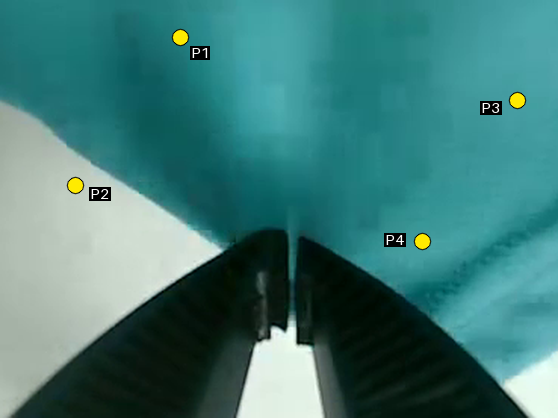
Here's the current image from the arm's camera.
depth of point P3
About 13cm from the camera.
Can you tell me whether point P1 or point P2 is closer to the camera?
Looks like point P1.
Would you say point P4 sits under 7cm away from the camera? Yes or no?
No.
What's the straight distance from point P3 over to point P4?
Somewhere around 4cm.
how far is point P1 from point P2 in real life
That's roughly 5cm.
